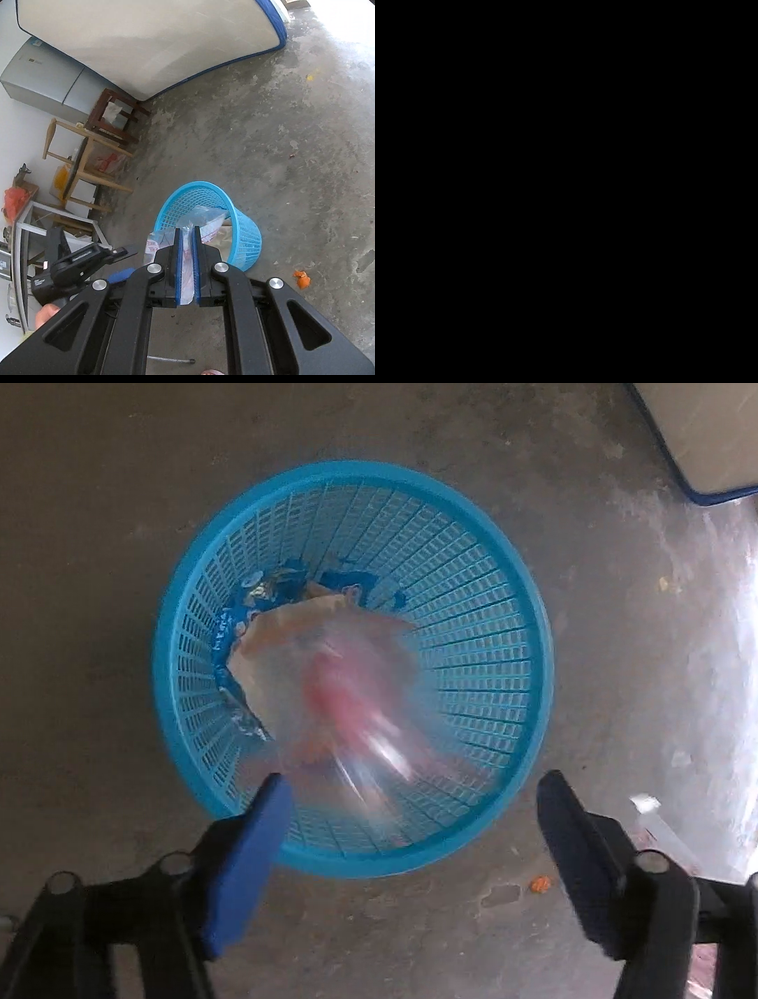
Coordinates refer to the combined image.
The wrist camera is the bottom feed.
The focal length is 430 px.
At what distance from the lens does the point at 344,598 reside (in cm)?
36.8

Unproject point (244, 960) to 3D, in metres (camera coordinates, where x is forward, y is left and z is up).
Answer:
(0.423, 0.166, -0.321)

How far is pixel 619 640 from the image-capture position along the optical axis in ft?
2.001

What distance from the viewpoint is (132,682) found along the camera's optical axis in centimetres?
38.6

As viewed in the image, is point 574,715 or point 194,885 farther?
point 574,715

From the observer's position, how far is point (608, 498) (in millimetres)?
610

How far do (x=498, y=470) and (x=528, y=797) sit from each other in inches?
17.96

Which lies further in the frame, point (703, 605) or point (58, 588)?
point (703, 605)

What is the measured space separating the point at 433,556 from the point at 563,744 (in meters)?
0.378

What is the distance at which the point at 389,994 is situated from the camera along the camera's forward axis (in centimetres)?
48.4

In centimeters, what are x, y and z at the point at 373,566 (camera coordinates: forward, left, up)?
(36.3, 0.6, 10.7)

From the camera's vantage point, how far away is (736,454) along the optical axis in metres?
0.558

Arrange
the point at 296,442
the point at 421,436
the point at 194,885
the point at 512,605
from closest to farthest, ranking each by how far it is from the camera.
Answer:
the point at 194,885 < the point at 512,605 < the point at 296,442 < the point at 421,436

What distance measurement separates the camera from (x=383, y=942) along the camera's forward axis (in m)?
0.482

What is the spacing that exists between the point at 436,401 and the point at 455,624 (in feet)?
1.229

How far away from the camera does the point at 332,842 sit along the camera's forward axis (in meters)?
0.258

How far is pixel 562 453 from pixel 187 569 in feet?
2.046
